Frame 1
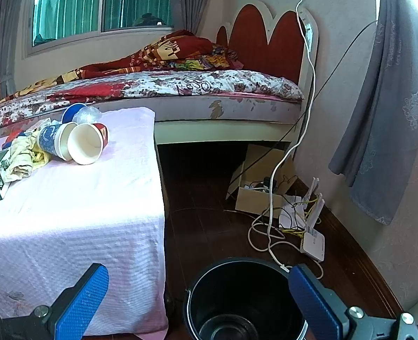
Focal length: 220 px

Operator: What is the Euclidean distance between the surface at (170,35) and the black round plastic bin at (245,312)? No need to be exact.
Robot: around 2014 mm
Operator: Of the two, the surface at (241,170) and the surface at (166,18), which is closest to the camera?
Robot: the surface at (241,170)
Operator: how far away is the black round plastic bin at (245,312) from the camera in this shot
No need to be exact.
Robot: around 488 mm
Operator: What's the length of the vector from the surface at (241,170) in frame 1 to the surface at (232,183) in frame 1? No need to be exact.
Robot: around 88 mm
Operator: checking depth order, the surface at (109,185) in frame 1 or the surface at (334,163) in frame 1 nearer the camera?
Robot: the surface at (109,185) in frame 1
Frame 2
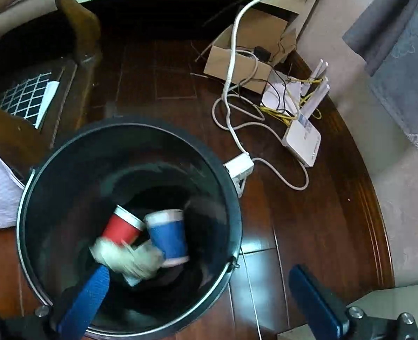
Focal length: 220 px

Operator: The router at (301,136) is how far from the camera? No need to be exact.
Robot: around 561 mm
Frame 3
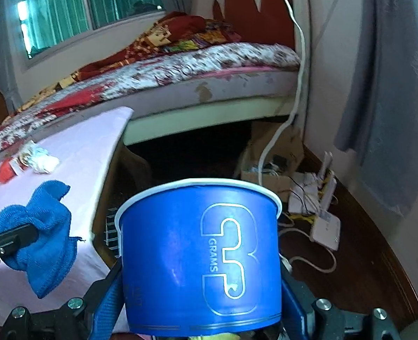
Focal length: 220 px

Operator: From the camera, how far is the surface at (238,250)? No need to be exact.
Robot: around 67 mm
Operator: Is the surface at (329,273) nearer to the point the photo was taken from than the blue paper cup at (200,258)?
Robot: no
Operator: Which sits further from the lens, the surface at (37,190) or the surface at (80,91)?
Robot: the surface at (80,91)
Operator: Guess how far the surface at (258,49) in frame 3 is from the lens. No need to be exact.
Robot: around 745 mm
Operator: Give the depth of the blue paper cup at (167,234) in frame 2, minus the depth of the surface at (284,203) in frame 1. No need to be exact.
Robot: -616 mm
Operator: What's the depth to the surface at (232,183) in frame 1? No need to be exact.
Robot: around 1055 mm
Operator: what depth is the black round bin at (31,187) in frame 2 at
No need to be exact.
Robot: around 180 mm
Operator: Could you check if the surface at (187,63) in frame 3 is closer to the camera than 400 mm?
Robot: no
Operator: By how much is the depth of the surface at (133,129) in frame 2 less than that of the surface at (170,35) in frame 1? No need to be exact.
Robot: 1388 mm
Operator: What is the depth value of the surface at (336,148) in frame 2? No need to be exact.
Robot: around 611 mm
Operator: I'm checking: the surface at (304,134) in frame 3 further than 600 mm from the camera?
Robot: yes
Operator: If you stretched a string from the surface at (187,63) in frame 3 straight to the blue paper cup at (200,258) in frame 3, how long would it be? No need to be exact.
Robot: around 798 mm
